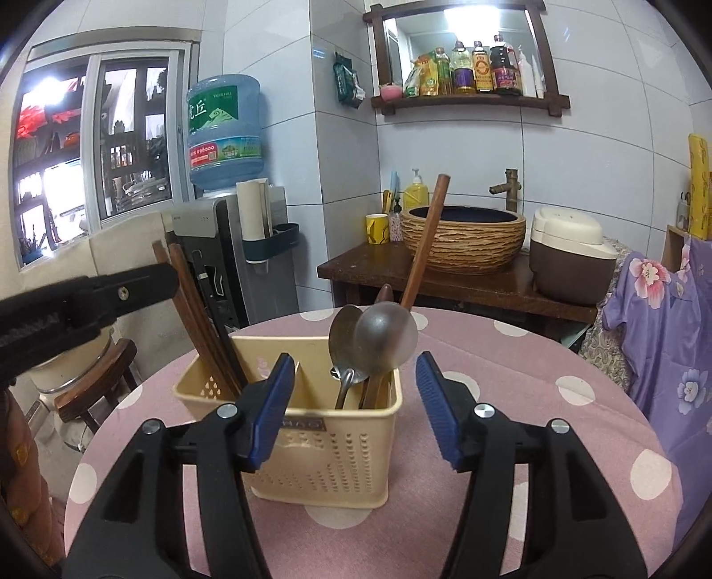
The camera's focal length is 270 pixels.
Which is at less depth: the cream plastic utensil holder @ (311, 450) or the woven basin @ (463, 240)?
cream plastic utensil holder
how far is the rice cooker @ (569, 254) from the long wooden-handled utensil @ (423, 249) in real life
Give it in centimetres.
48.5
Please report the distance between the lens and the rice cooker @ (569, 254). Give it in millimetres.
427
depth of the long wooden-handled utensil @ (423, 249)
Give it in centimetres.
15.2
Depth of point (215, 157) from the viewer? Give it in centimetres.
67.1
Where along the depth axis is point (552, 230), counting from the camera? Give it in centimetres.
45.0
